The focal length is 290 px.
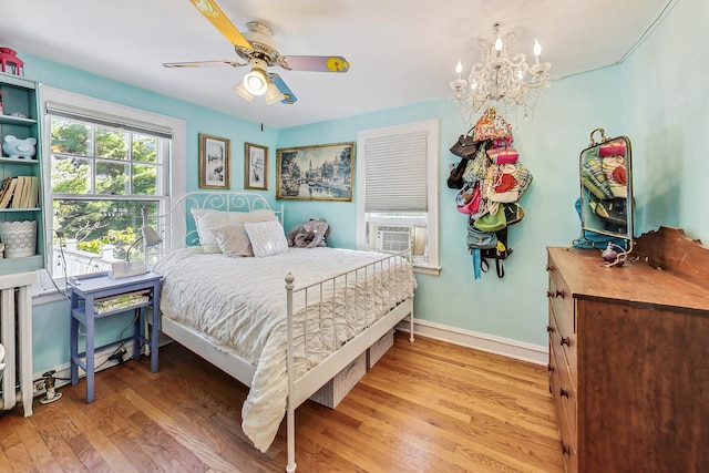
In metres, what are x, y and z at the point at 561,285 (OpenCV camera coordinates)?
(0.98, 0.23, 1.37)

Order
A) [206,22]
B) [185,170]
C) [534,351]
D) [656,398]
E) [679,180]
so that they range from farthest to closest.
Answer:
[185,170] → [534,351] → [206,22] → [679,180] → [656,398]

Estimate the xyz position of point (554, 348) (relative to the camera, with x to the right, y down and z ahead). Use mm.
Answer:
(1169, 654, 1689)

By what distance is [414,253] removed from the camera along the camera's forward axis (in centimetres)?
310

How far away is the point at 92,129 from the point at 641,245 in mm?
3884

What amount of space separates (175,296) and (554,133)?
3.27 m

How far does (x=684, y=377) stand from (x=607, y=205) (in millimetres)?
987

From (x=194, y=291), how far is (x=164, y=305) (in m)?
0.51

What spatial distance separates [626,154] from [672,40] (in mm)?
743

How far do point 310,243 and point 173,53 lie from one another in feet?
6.74

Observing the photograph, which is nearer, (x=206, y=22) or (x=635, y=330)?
(x=635, y=330)

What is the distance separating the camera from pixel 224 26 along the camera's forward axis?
1352 millimetres

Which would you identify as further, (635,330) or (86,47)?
(86,47)

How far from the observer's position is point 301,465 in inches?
58.6

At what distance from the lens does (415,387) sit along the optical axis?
2.16 metres

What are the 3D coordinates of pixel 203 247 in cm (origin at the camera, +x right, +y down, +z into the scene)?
(-146, 11, 279)

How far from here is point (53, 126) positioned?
2221 millimetres

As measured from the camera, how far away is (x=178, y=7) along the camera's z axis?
1.56 metres

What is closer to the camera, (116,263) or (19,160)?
(19,160)

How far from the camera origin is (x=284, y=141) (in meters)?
3.90

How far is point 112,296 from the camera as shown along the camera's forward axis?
213 centimetres

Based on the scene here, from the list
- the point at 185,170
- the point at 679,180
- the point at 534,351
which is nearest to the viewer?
the point at 679,180

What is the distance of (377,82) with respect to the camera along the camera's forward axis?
2.46 m
